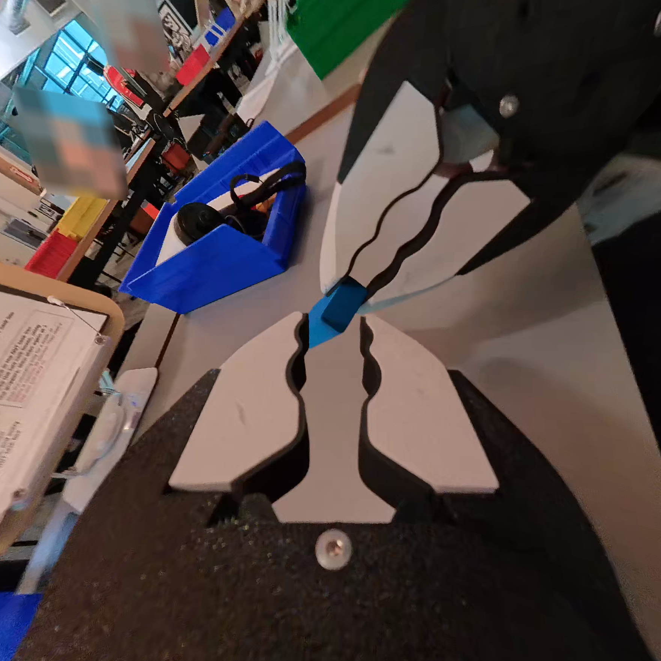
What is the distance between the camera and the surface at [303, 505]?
The depth is 0.238 meters.
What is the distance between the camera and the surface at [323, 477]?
The depth is 0.240 meters.
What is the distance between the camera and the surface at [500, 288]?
The depth is 0.226 meters.
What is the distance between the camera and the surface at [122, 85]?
The depth is 3.647 meters.
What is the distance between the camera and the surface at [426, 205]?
The depth is 0.316 meters.
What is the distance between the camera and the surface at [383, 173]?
The depth is 0.125 meters.
